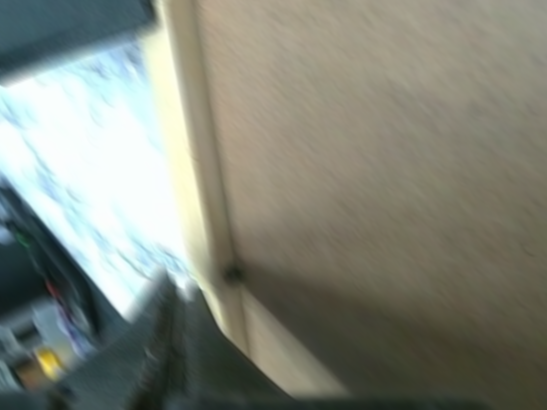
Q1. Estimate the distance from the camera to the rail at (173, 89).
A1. 12.5 centimeters

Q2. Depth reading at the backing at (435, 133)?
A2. 8.5 centimeters

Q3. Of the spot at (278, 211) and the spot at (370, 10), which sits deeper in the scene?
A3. the spot at (278, 211)

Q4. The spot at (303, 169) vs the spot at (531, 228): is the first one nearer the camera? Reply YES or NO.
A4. NO

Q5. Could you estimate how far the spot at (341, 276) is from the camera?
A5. 11.8 centimeters

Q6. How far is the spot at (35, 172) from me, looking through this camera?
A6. 36.1 centimeters

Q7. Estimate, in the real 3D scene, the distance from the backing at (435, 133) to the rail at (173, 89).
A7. 6.2 centimeters

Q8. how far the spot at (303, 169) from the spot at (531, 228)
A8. 4.5 centimeters

